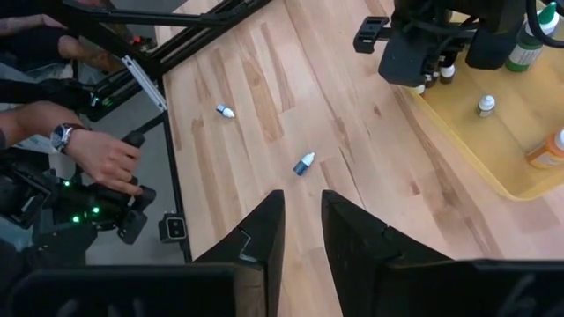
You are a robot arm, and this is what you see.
gripper lateral delta to the white cap @ [486, 105] (meters): right: 0.274
the white cap @ [486, 105] depth (from camera) (meters): 0.392
